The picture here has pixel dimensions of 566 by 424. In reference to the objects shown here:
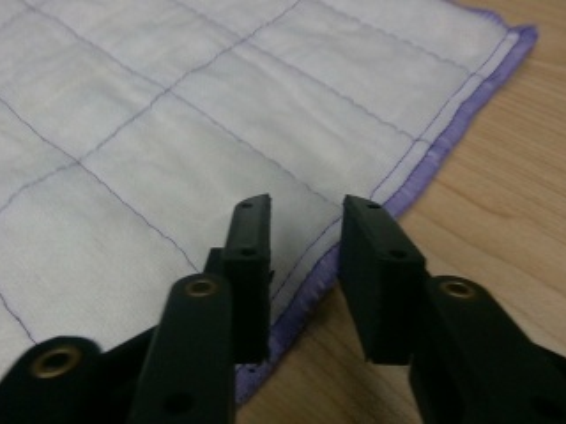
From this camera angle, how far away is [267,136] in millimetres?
146

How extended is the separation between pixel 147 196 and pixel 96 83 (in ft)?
0.218

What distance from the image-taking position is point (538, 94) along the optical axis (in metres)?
0.159

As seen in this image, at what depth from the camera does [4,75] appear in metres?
0.165

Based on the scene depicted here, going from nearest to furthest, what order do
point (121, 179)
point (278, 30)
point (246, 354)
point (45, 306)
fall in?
point (246, 354) → point (45, 306) → point (121, 179) → point (278, 30)

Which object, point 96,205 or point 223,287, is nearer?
point 223,287

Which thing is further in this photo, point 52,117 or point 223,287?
point 52,117

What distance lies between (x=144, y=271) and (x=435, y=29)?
16.6 cm

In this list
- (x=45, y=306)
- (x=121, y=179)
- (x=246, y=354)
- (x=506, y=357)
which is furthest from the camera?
(x=121, y=179)

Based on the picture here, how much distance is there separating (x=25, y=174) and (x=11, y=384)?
107 mm

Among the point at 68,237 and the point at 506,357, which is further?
the point at 68,237

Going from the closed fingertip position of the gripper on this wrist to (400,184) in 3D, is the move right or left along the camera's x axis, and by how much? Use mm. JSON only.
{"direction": "right", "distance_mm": 36}

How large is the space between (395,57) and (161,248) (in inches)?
5.05

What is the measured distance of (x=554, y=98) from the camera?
0.159 meters

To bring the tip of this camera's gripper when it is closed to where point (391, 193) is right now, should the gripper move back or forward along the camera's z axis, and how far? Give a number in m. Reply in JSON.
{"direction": "forward", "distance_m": 0.021}

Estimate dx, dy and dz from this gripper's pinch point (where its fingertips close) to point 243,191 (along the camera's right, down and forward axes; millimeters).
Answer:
(-18, -13, 21)

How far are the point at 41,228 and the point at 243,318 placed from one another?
90 mm

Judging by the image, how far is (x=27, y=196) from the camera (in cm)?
13.1

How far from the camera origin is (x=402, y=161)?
141 mm

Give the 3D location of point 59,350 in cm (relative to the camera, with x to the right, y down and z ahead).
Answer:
(-3.5, 2.2, 5.9)

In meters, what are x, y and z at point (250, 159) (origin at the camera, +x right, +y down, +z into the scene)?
(-0.012, -0.019, 0.141)

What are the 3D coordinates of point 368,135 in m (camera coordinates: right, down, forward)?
(0.032, -0.029, 0.147)

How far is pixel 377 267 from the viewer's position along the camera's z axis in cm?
7.1

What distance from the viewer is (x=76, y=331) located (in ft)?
0.352

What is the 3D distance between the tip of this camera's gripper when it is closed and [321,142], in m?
0.047

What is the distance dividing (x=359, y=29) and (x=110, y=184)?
5.19 inches

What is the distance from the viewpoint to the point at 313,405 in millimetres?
101
